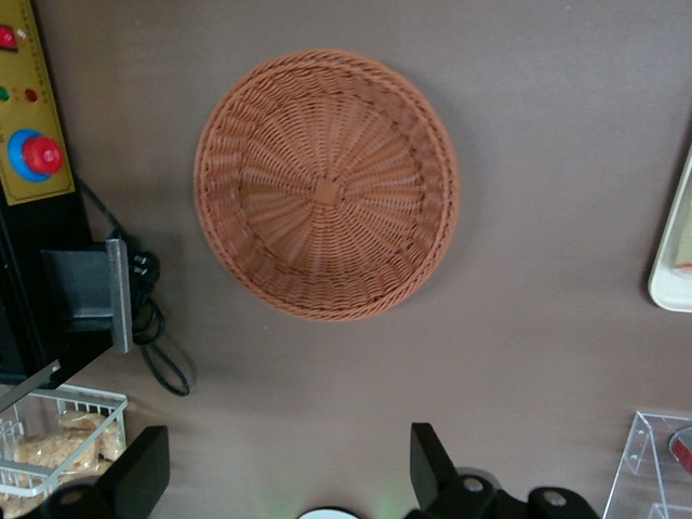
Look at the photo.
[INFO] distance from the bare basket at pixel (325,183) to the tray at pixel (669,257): 16 inches.
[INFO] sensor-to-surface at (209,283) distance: 22 inches.
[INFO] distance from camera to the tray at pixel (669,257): 18 inches.
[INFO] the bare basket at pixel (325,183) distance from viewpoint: 19 inches.
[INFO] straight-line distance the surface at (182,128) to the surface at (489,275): 16 inches.
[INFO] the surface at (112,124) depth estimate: 20 inches.
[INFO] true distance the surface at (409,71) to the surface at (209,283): 14 inches.
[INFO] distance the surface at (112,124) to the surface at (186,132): 4 inches.
